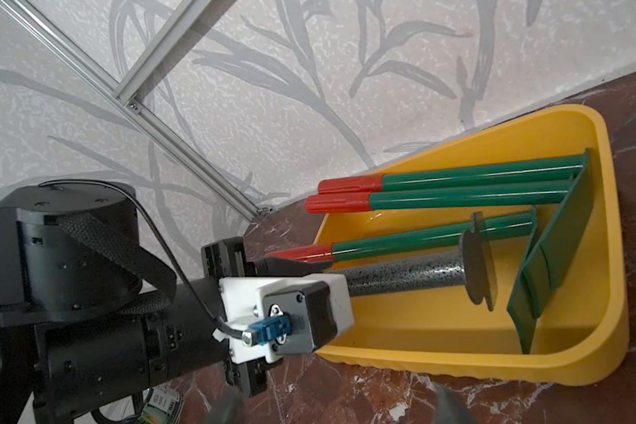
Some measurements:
Query: Compute the distance from the fingertips to the red grip located at (346, 202). In centimetres, please.
Result: 43
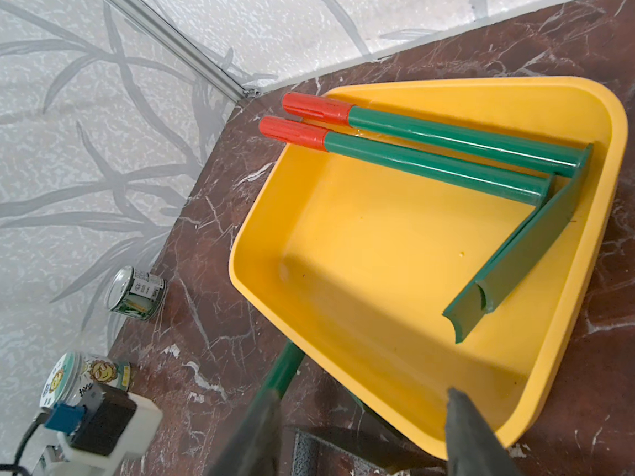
Query: Compute the distance from the fingertips to the red grip located at (326, 110). In centimetres, please.
Result: 36
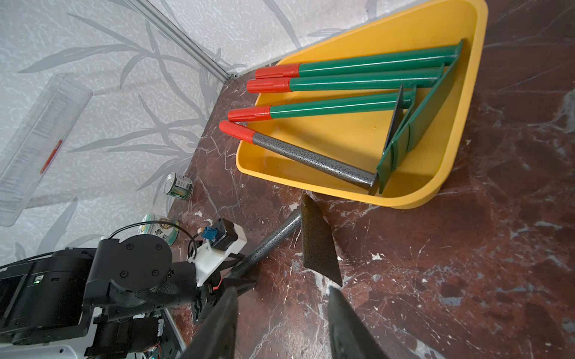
Query: Compute the distance from the fingertips to the red grip located at (288, 70). In centimetres, please.
Result: 38
